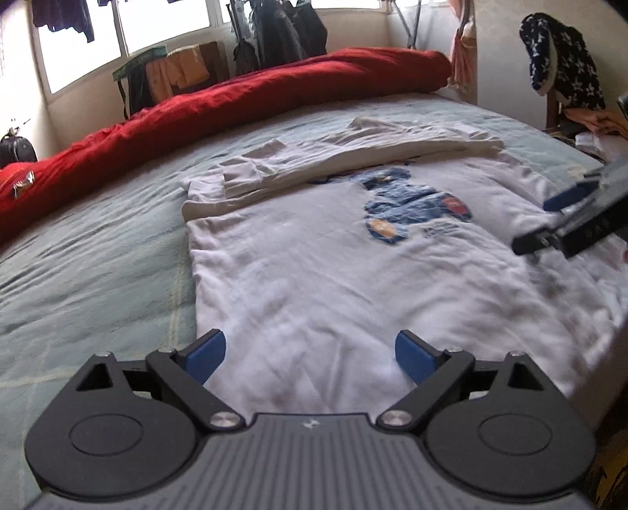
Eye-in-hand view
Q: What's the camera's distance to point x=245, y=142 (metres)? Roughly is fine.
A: 0.51m.
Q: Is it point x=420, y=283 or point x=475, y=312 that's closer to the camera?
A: Point x=475, y=312.
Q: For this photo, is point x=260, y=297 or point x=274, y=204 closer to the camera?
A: Point x=260, y=297.
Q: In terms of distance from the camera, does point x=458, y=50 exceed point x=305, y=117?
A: Yep.
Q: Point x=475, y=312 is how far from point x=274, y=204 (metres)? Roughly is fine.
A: 0.21m.
